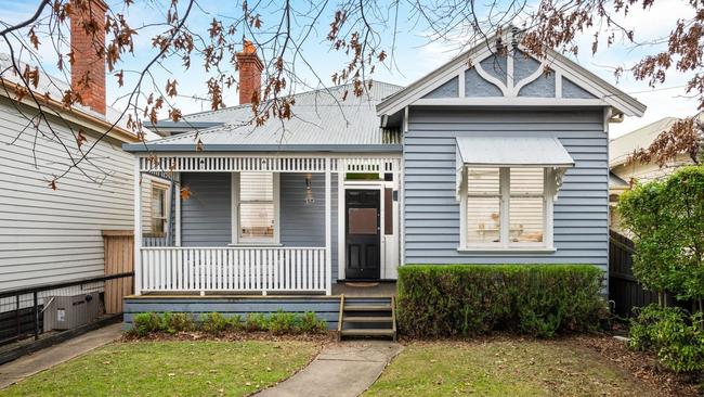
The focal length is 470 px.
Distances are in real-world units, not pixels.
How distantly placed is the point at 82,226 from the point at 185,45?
8443 millimetres

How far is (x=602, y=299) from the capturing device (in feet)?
25.4

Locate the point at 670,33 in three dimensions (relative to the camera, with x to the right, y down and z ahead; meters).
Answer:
(4.19, -2.17, 6.16)

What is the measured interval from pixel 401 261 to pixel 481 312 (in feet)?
7.38

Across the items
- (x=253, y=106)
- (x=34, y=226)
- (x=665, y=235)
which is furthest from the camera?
(x=34, y=226)

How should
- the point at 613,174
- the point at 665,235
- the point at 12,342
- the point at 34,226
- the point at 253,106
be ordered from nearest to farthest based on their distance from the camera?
the point at 253,106 < the point at 665,235 < the point at 12,342 < the point at 34,226 < the point at 613,174

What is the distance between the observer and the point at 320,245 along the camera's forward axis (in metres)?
9.93

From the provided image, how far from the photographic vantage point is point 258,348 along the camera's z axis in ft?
23.2

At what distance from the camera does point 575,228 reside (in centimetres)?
820

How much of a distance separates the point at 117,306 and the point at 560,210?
30.3 ft

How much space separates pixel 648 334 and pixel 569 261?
7.21 ft

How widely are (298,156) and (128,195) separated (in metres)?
6.38

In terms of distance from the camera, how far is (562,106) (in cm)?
807

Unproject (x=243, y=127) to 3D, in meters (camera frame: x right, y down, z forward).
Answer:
(-2.29, -1.49, 9.85)

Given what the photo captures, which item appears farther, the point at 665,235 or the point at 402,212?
the point at 402,212

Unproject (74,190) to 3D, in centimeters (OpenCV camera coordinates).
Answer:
(-598, -17, 1010)

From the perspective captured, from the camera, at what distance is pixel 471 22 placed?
4059mm

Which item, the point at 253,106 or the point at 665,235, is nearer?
the point at 253,106

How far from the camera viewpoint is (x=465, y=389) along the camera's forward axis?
17.1 feet

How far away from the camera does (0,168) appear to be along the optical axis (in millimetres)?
7988

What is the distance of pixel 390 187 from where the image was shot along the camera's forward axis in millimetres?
10227

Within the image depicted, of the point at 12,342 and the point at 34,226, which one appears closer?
the point at 12,342

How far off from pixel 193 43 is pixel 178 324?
5864 mm
